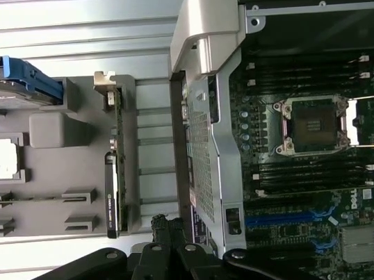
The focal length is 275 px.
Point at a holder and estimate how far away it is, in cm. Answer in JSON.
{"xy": [49, 132], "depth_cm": 22.0}
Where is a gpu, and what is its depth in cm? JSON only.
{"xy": [114, 184], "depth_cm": 28.7}
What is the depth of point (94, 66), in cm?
36.5
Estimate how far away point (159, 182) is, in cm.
37.0
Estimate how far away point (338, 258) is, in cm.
35.7
